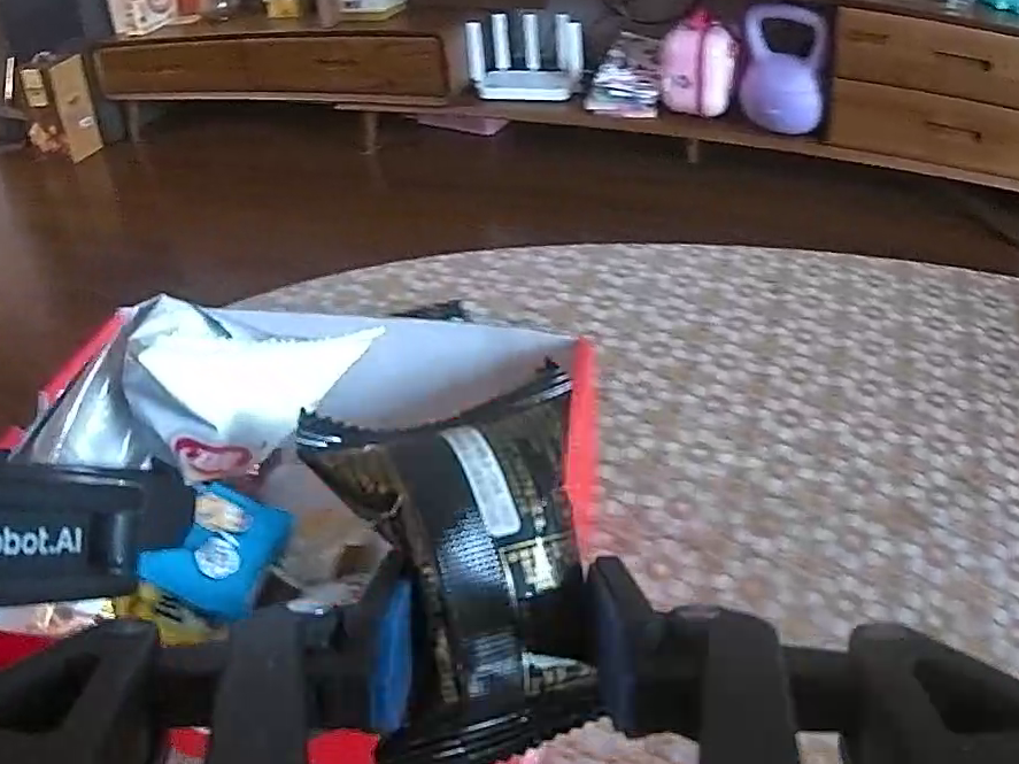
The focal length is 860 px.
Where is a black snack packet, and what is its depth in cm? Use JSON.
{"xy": [470, 494], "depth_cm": 13.5}
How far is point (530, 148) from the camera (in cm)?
203.0
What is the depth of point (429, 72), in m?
1.865
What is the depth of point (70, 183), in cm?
223.5
